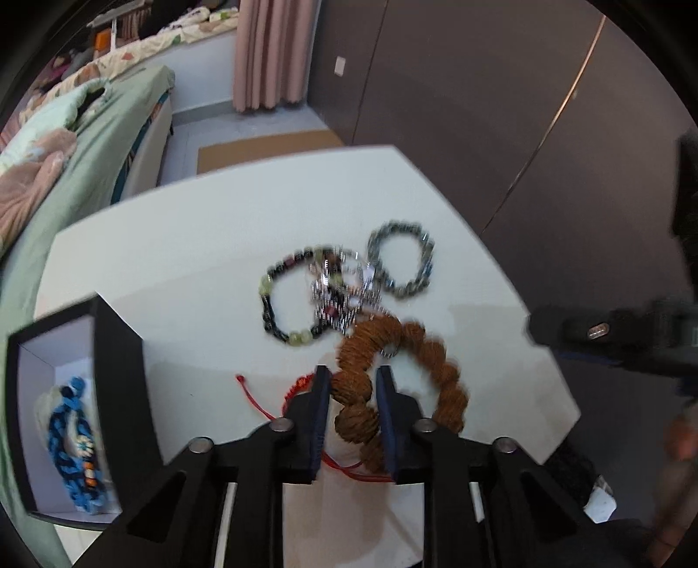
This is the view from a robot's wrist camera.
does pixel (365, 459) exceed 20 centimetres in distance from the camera no
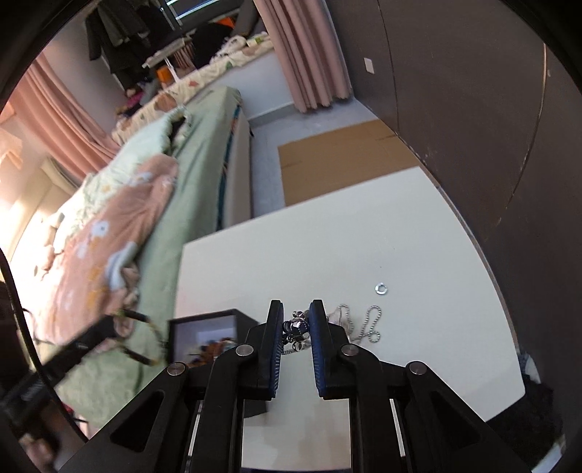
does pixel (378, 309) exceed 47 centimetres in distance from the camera no
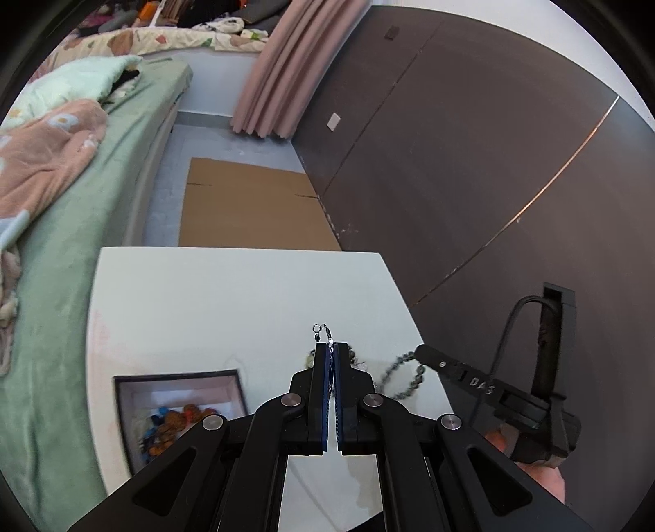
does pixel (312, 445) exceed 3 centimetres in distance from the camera yes
